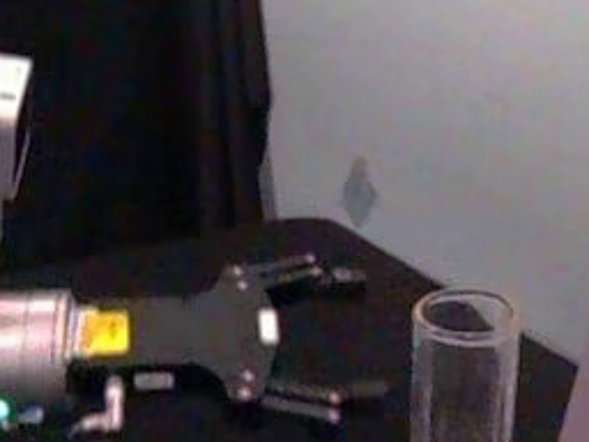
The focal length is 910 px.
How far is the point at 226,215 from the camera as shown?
3.574 ft

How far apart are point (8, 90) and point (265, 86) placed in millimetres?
712

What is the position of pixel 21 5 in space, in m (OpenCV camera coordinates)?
(-0.274, -0.219, 0.964)

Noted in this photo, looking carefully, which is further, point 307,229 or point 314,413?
point 307,229

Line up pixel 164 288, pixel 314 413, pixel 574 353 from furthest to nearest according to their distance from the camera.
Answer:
pixel 164 288 > pixel 574 353 > pixel 314 413

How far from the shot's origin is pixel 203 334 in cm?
44.8

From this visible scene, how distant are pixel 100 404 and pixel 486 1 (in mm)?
420

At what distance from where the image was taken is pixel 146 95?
3.443 ft

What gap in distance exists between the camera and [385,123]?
2.774 feet

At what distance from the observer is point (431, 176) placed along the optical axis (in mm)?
797

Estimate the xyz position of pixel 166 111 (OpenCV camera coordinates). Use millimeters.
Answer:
(-143, -125, 1066)

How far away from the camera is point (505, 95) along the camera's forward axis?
682mm

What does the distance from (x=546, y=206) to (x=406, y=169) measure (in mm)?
189

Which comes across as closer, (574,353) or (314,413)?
(314,413)

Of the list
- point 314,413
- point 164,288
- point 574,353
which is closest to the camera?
point 314,413

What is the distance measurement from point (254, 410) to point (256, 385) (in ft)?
0.04

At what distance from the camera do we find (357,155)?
90.4cm

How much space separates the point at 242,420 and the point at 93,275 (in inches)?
18.73

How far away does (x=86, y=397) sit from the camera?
44.6 cm

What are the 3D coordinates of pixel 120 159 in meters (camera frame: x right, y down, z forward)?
(-0.193, -0.069, 1.058)

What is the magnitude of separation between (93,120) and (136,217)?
12.6 centimetres

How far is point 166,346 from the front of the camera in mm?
442
